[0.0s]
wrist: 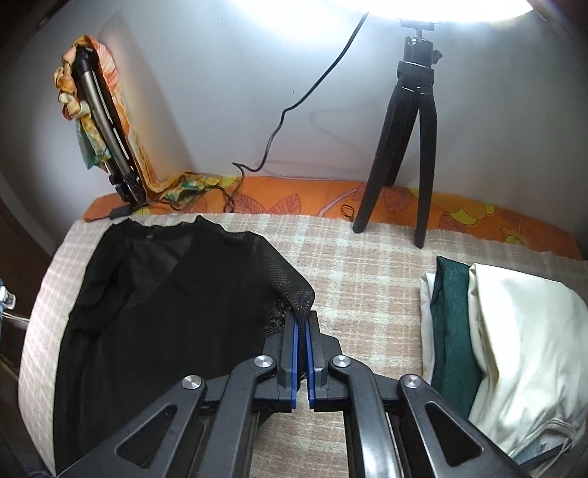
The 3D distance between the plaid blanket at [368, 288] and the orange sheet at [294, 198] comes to 5.7 inches.
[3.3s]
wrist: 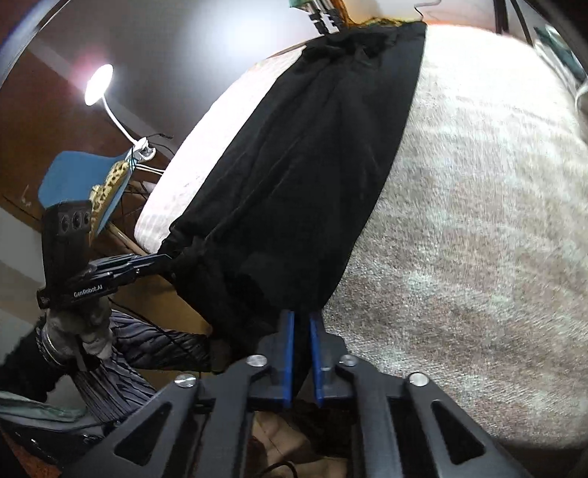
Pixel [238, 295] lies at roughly 6.3 inches from the camera.
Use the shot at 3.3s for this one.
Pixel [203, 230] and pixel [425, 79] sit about 10.5 inches from each other.
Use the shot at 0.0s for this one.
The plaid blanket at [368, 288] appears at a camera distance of 7.6 inches.
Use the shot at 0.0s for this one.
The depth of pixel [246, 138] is 11.2 inches.
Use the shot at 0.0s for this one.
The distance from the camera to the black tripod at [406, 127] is 6.8 inches.
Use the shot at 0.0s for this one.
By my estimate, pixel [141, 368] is 6.4 inches from the camera.
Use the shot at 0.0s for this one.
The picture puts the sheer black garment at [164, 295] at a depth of 8.4 inches.
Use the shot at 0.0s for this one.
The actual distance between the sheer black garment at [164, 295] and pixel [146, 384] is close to 3.9 inches.
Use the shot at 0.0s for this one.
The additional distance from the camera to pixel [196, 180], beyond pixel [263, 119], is 3.0 inches.
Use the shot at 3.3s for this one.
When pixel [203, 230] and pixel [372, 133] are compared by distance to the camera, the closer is pixel [372, 133].
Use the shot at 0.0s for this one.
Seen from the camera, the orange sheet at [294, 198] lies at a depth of 11.2 inches.
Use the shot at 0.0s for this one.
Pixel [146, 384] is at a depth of 6.1 inches.
